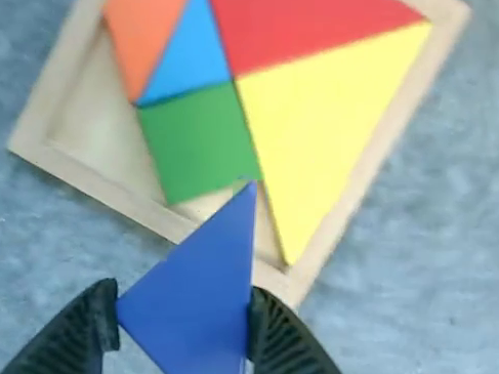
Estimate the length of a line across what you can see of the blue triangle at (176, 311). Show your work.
Actual size: about 3.2 cm
Edges: (117, 308), (246, 315)
Size in pixels = sqrt((246 - 117)^2 + (315 - 308)^2) = 129 px
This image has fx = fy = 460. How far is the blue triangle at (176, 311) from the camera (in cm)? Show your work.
Distance from the camera = focal length * actual size / size in pixels = 460 * 3.2 / 129 = 11.4 cm
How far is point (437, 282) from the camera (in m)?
0.18
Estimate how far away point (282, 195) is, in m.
0.17
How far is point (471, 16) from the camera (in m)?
0.17
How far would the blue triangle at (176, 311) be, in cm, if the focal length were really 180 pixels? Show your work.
Distance from the camera = focal length * actual size / size in pixels = 180 * 3.2 / 129 = 4.5 cm
